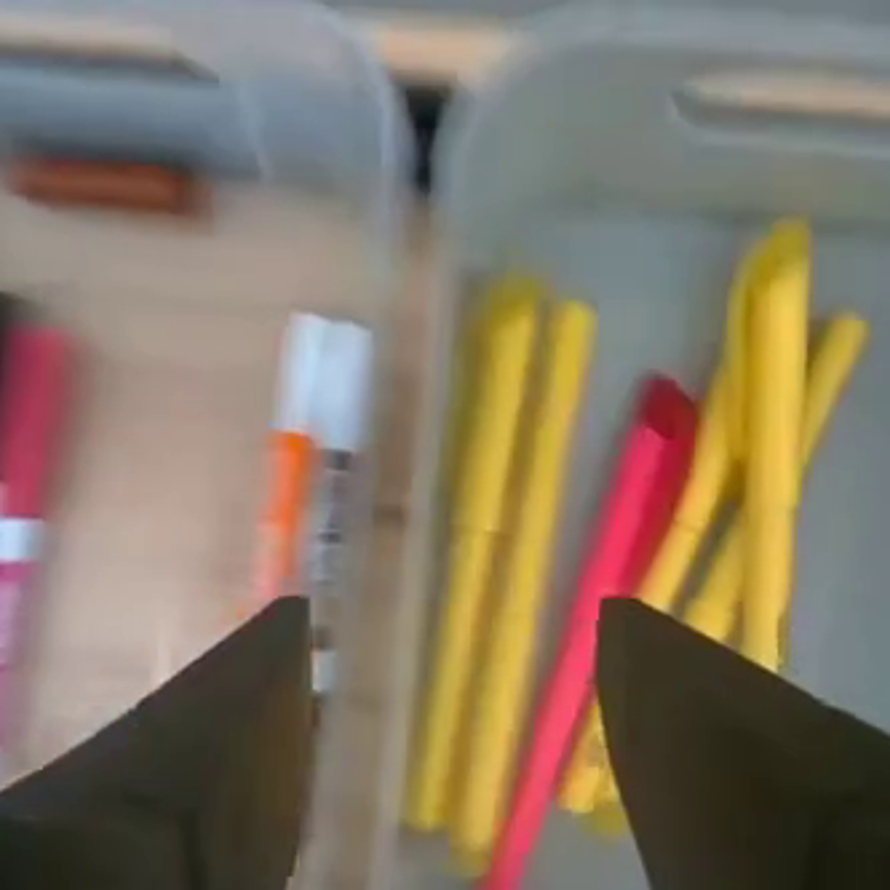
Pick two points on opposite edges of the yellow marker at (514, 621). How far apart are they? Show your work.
Physical size ≈ 13.8 cm
Edge pixels: (468, 872), (574, 302)
Size in pixels = √((574 − 468)² + (872 − 302)²) = 580 px
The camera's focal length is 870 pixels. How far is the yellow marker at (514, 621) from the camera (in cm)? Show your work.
Distance from the camera = focal length × physical size ÷ size in pixels = 870 × 13.8 ÷ 580 = 20.7 cm
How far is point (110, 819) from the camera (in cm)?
5.4
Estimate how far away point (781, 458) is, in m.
0.19
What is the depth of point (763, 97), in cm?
14.5
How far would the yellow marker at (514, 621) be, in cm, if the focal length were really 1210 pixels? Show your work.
Distance from the camera = focal length × physical size ÷ size in pixels = 1210 × 13.8 ÷ 580 = 28.8 cm
